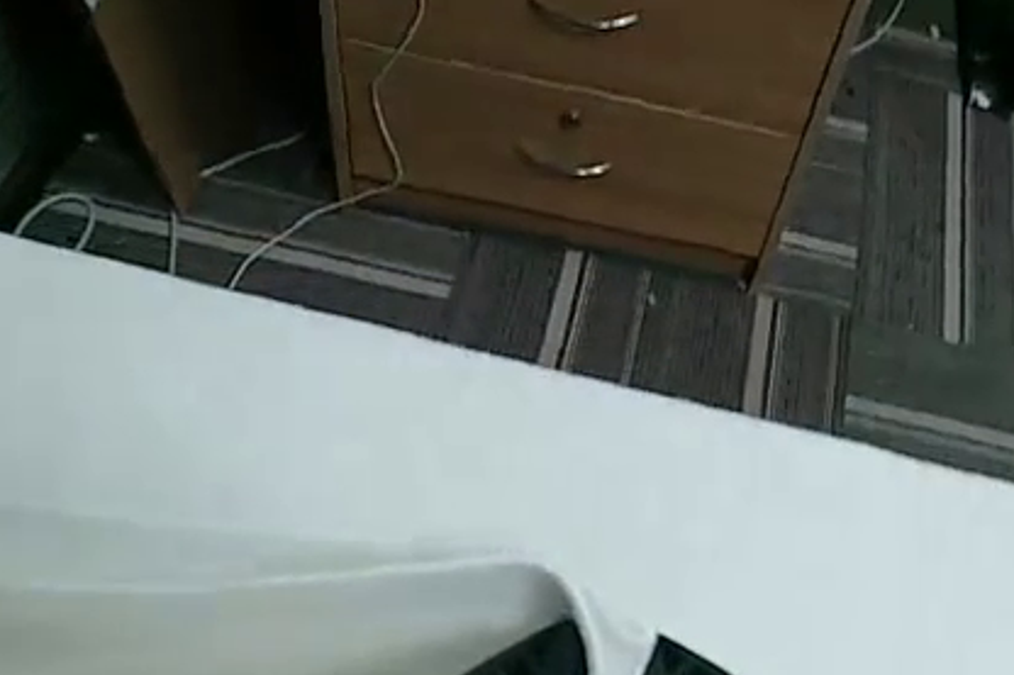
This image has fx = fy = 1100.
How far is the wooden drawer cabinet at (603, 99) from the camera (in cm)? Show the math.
True size ≈ 57.6 cm
Edge pixels: (330, 99), (827, 99)
Size in the image = 827 − 330 = 497 px
Distance = focal length × true size ÷ size in the image = 1100 × 57.6 ÷ 497 = 127.5 cm
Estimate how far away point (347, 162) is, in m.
1.371
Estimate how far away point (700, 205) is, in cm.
139.2
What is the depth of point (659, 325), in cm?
138.1
